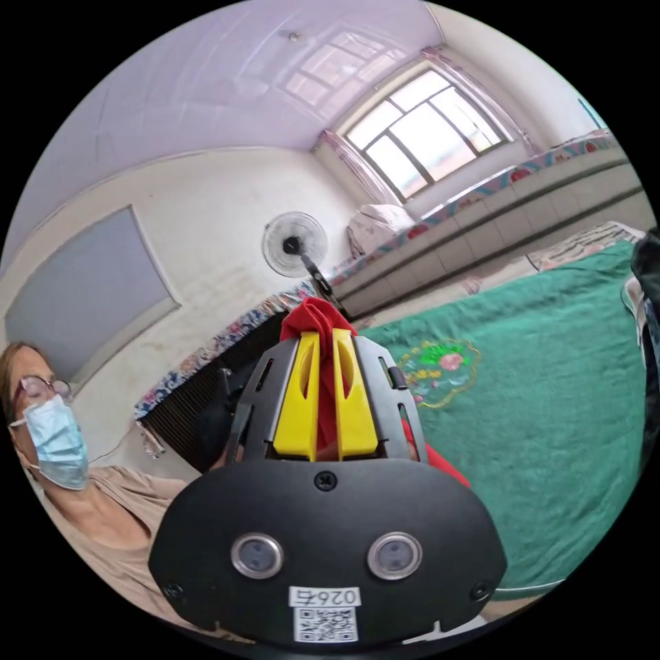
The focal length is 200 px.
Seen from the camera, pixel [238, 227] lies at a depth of 1.87 m.
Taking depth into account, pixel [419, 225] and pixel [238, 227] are 1.88 m apart.
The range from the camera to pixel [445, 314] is 0.71 m.
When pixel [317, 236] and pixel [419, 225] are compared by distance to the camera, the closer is pixel [419, 225].
